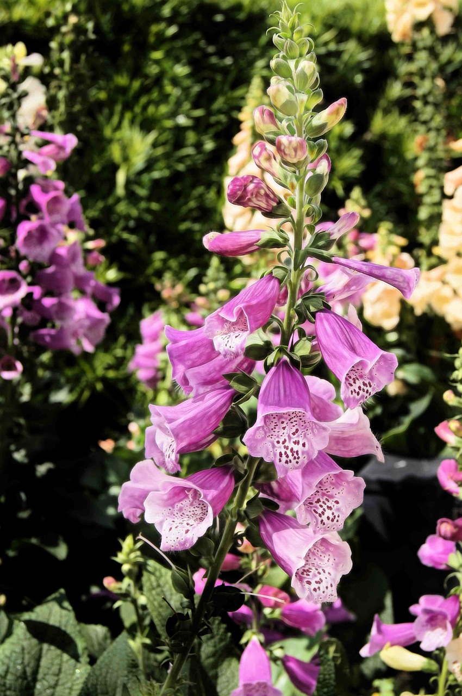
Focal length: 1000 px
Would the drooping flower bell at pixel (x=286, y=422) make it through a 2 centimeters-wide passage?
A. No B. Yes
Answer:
A. No
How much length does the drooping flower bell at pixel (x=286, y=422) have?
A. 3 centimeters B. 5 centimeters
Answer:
B. 5 centimeters
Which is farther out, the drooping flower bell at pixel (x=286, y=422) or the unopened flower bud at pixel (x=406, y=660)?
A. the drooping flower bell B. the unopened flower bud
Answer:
B. the unopened flower bud
